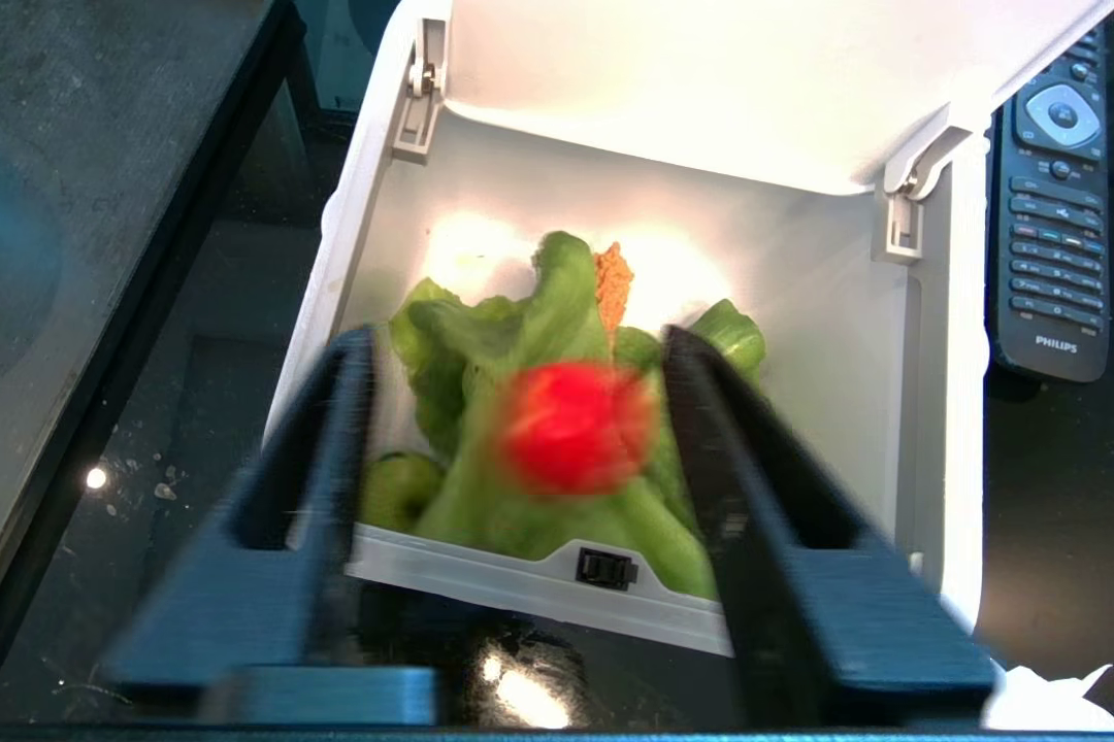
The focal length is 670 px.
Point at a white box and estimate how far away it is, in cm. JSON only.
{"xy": [601, 101], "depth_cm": 18.4}
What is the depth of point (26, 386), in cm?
25.3
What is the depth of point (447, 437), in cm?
24.2
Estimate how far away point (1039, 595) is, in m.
0.26
